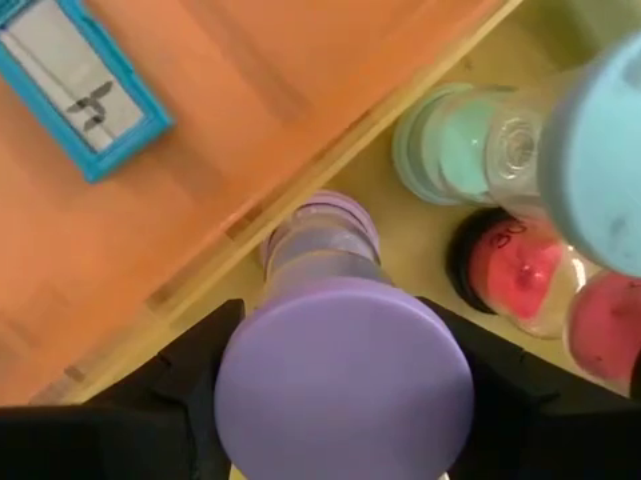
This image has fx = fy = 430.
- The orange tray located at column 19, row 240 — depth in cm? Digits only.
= 15.7
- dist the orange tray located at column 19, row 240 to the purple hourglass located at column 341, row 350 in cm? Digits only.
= 14.8
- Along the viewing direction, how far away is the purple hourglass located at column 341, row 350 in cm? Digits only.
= 6.9
